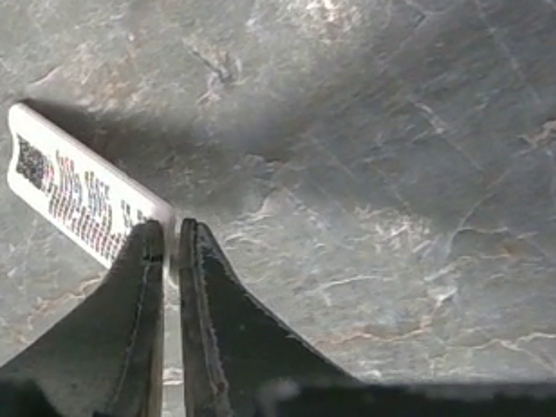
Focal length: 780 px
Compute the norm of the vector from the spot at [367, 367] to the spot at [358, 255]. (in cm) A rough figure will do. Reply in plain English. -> Straight-line distance, the spot at [367, 367] to the spot at [358, 255]: 3 cm.
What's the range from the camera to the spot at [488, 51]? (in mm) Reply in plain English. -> Relative to the camera, the spot at [488, 51] sits at a depth of 132 mm.
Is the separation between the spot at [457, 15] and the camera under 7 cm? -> no
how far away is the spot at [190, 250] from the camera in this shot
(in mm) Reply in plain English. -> The distance from the camera to the spot at [190, 250] is 126 mm.
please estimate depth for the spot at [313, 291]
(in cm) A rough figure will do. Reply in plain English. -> Seen from the camera, the spot at [313, 291] lies at a depth of 17 cm.
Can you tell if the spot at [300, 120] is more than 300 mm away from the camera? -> no
